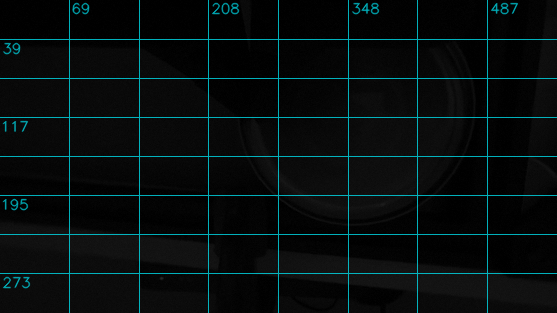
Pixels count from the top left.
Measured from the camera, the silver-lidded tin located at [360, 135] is 0.113 meters away.
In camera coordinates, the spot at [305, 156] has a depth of 0.114 meters.
